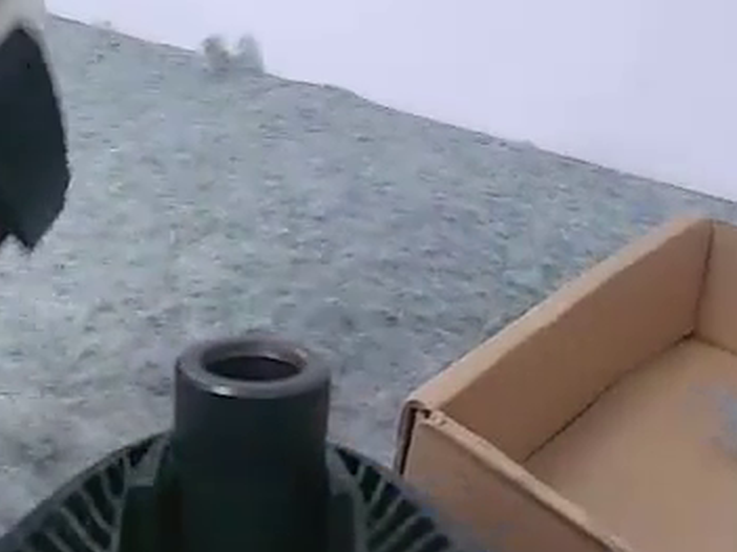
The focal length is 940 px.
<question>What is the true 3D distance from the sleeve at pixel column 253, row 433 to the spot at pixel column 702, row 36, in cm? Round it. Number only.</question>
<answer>35</answer>
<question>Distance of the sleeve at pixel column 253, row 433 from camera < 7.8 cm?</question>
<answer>no</answer>
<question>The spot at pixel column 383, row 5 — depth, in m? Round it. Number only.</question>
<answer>0.46</answer>
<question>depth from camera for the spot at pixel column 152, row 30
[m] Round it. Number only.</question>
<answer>0.54</answer>
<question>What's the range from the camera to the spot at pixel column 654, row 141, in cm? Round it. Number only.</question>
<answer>42</answer>
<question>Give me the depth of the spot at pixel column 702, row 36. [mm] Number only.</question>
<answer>397</answer>
